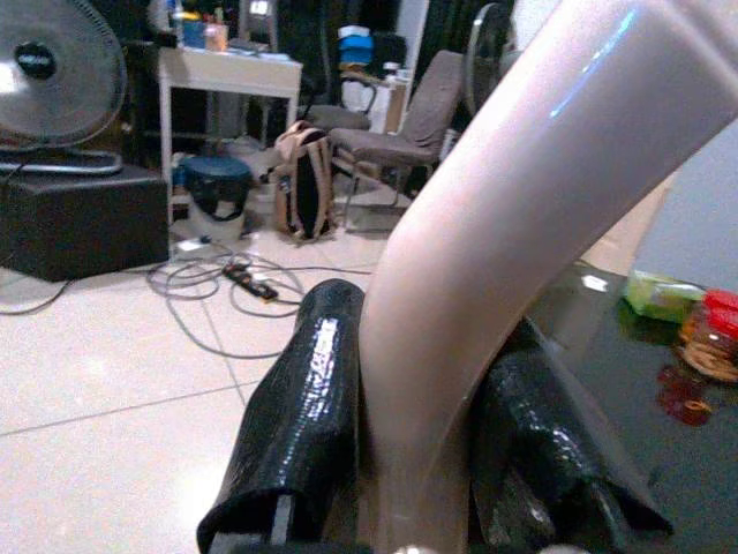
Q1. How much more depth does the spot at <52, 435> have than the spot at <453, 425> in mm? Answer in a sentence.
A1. I'd say 830 millimetres.

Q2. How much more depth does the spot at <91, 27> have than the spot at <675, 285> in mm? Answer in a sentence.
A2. I'd say 316 millimetres.

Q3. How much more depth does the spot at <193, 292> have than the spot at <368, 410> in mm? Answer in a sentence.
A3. I'd say 1334 millimetres.

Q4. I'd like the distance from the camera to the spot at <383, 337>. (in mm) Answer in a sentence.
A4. It's about 64 millimetres away.

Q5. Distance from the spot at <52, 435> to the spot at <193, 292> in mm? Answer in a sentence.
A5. It comes to 571 millimetres.

